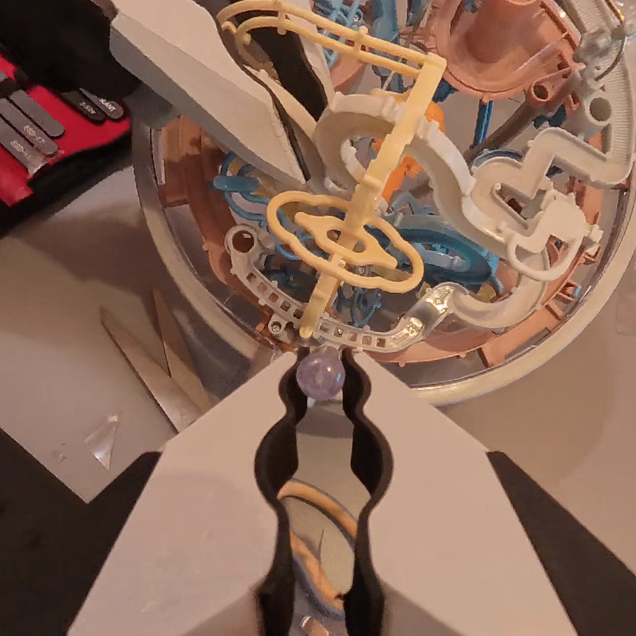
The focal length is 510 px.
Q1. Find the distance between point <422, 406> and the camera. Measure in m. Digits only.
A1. 0.11

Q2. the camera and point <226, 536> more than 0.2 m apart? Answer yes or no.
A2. no

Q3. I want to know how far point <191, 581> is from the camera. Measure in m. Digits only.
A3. 0.07

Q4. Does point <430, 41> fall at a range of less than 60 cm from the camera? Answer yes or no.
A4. yes

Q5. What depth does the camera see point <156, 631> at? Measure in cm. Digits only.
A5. 6

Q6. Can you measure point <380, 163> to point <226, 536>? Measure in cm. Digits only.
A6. 11

